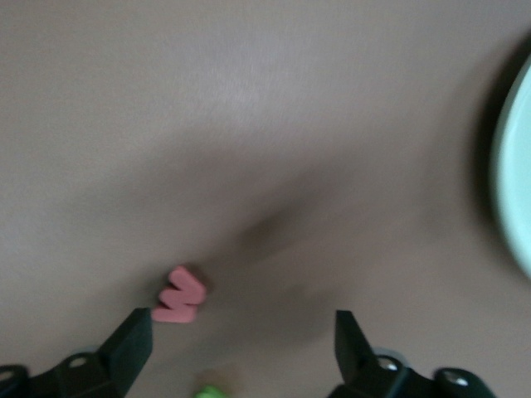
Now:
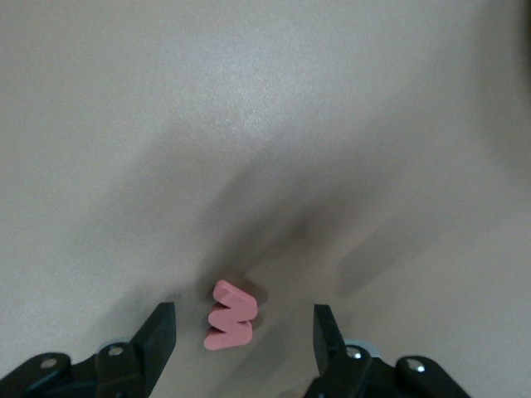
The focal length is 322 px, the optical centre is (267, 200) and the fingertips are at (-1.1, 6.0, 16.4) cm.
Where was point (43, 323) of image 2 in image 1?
[15, 264]
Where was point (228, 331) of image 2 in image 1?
[175, 308]
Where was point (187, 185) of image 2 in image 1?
[173, 180]
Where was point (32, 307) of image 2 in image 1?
[10, 247]
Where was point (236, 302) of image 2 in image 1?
[187, 286]
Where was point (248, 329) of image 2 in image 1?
[192, 310]
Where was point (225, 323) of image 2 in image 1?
[173, 302]
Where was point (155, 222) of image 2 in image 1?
[137, 205]
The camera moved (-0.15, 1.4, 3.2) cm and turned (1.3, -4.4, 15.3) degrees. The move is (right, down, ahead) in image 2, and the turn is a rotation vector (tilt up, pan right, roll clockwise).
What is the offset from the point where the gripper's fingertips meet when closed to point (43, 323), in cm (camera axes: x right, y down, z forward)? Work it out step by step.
Match in image 1: (15, 264)
Lens distortion: small
Corrected for the turn = (15, 264) rotated by (-1.3, 4.4, -15.3) degrees = (76, 326)
Disparity in x = 76 - 43 = 33 px
Pixels from centre = 76 - 267 = -191 px
Depth = (focal length * move right - pixels from centre * move ahead) / disparity = (322 * (-0.15) - (-191) * 3.2) / 33 = (-48.3 - (-611.2)) / 33 = 562.9 / 33 = 17.1 cm
Right of the camera ≈ -12.1 cm
Down from the camera ≈ 6.7 cm
Offset = (right, down, depth) - fingertips = (-12.1, 6.7, 17.1) - (-1.1, 6.0, 16.4) = (-11.0, 0.7, 0.7) cm
Between the fingers? no
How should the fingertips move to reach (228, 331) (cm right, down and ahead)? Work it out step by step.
Match in image 1: (175, 308)
Lens distortion: small
Corrected for the turn = (175, 308) rotated by (-1.3, 4.4, -15.3) degrees = (233, 332)
Disparity in x = 233 - 228 = 5 px, too small to triangulate
Depth ≈ 16.6 cm
Right of the camera = (x - centre x) * depth / focal length = (228 - 267) * 16.6 / 322 = -2.0 cm
Down from the camera = (y - centre y) * depth / focal length = (331 - 200) * 16.6 / 322 = 6.8 cm
Offset = (right, down, depth) - fingertips = (-2.0, 6.8, 16.6) - (-1.1, 6.0, 16.4) = (-0.9, 0.8, 0.2) cm
Between the fingers? yes
